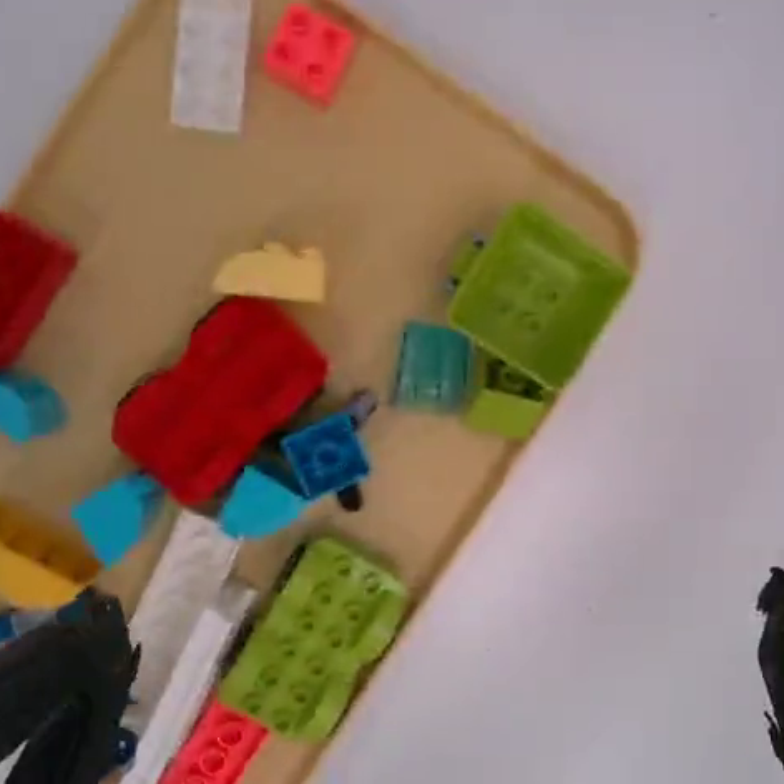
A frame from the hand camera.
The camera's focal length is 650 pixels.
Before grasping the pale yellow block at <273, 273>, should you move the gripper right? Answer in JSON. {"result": false}
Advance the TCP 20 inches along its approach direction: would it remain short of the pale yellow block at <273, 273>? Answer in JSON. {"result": false}
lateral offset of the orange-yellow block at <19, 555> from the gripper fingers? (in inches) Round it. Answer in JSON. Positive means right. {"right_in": -7}
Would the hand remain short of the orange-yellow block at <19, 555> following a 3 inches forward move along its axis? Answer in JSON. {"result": true}
